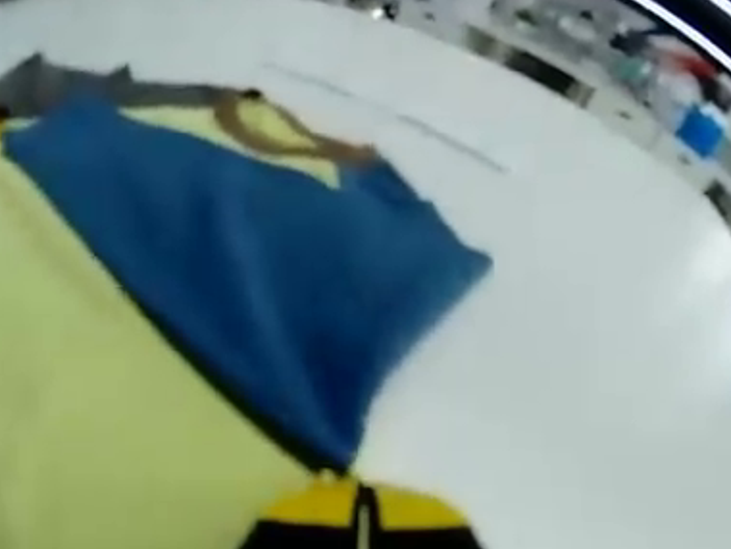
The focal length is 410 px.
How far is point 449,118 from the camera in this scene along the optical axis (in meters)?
0.40

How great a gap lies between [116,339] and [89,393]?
0.03 m

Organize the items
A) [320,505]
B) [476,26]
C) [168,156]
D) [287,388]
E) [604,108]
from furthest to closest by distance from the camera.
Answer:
[476,26] → [604,108] → [168,156] → [287,388] → [320,505]

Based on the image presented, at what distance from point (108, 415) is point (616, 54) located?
20.725ft

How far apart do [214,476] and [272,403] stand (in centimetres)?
3.2

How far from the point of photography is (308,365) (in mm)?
141

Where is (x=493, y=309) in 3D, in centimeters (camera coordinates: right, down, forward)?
(6.7, 1.8, 20.3)

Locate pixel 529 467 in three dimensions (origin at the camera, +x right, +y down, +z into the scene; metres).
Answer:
(0.067, 0.077, 0.141)

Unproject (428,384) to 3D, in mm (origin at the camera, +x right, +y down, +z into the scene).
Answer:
(26, 44, 159)

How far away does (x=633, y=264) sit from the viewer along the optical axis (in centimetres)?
29.5

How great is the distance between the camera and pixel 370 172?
25.5cm

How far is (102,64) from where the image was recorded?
0.33 metres

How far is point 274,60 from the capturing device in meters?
0.41

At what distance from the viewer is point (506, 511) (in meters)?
0.12

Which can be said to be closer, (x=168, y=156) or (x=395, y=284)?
(x=395, y=284)

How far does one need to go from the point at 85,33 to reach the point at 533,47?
2.25 metres

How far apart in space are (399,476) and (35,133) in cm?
30.9

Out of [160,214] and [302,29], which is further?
[302,29]

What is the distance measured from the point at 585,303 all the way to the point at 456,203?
4.30 inches

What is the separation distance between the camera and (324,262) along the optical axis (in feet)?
0.60

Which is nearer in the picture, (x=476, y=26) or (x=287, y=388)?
(x=287, y=388)

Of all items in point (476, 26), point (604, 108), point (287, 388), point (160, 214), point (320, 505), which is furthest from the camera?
point (476, 26)

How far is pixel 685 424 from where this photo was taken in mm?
178
